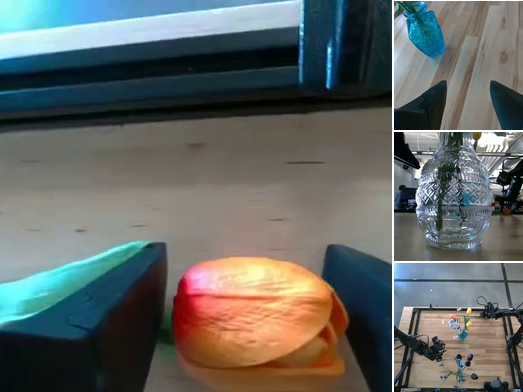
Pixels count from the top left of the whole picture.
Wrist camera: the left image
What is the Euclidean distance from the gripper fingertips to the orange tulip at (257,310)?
0.026 metres.
